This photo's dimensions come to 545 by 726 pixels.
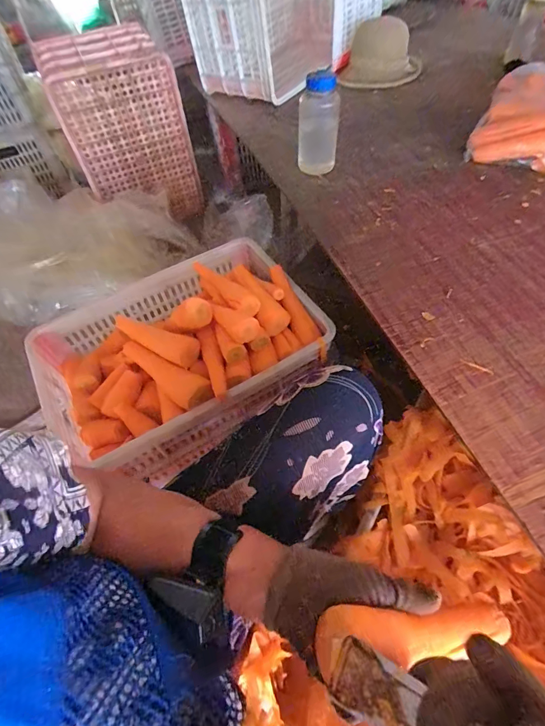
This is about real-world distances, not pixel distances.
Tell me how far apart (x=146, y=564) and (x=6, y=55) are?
1.466 metres

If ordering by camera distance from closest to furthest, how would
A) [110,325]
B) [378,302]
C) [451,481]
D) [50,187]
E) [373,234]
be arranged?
[451,481]
[378,302]
[373,234]
[110,325]
[50,187]

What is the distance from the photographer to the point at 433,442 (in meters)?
0.504

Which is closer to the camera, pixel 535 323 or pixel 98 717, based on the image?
pixel 98 717

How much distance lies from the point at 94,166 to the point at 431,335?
1090 mm

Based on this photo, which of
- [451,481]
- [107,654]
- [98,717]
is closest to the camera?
[98,717]

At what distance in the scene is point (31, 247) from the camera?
100.3cm

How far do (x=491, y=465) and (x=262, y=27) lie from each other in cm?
112.0

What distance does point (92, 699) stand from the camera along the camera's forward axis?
0.703ft

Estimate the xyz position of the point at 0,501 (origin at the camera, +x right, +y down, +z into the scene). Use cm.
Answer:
(-17.7, 9.0, 23.6)

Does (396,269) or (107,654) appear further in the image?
(396,269)

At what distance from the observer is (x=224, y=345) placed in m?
0.610

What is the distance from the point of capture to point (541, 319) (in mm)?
538

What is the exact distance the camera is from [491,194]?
28.36 inches

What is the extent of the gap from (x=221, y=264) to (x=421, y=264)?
0.438 meters

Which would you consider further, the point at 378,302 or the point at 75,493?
the point at 378,302

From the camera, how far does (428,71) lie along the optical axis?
43.05 inches

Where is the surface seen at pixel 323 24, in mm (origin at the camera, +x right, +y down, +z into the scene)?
(184, -1215, 1309)

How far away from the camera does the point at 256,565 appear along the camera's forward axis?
315mm

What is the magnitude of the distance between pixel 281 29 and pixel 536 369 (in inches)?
54.53

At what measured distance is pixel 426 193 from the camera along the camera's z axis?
0.741 m

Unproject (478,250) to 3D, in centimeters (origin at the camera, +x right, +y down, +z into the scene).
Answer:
(36.0, -19.7, 63.5)

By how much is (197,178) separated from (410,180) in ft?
2.415
